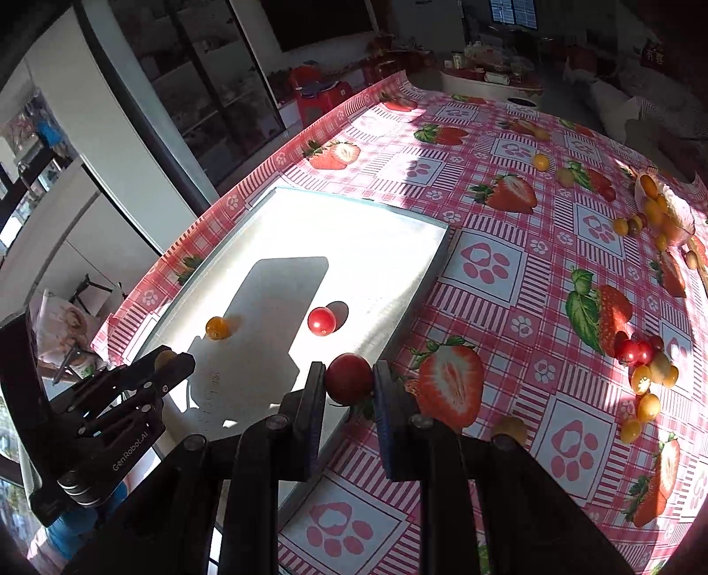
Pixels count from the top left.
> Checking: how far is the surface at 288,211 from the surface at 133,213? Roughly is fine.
roughly 1184 mm
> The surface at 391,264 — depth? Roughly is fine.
roughly 236 mm
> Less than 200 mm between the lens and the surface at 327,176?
no
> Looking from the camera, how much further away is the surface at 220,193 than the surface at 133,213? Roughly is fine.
roughly 588 mm
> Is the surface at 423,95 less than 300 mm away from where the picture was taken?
no
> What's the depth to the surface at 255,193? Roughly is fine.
roughly 317 mm
